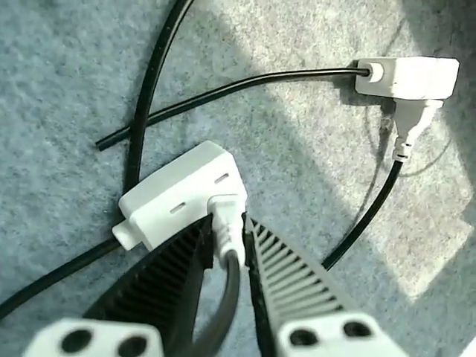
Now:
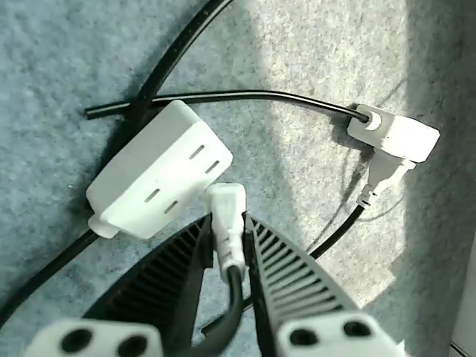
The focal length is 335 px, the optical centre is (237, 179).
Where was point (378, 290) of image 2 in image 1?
[457, 244]
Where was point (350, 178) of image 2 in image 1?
[378, 135]
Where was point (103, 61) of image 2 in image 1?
[97, 98]
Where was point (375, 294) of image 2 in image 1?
[455, 249]
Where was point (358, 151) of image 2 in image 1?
[377, 106]
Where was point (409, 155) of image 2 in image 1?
[429, 94]
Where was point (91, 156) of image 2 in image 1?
[114, 181]
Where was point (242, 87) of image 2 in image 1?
[229, 81]
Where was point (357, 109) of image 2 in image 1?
[358, 65]
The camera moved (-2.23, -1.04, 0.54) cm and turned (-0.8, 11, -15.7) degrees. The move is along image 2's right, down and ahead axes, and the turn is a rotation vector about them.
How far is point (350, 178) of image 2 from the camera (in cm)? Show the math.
In image 1: (378, 135)
Lens distortion: small
Without the rotation = (378, 135) rotated by (0.8, -11, 15.7) degrees = (315, 162)
Disparity in x = 315 - 350 = -35 px
Pixels from centre = 315 - 237 = 78 px
Depth = (focal length * move right - pixels from centre * move ahead) / disparity = (335 * (-2.23) - 78 * 0.54) / (-35) = (-747.05 - 42.12) / (-35) = -789.17 / (-35) = 22.5 cm
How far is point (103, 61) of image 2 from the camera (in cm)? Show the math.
In image 1: (97, 98)
Lens distortion: small
Without the rotation = (97, 98) rotated by (0.8, -11, 15.7) degrees = (46, 37)
Disparity in x = 46 - 103 = -57 px
Pixels from centre = 46 - 237 = -191 px
Depth = (focal length * move right - pixels from centre * move ahead) / disparity = (335 * (-2.23) - (-191) * 0.54) / (-57) = (-747.05 - (-103.14)) / (-57) = -643.91 / (-57) = 11.3 cm
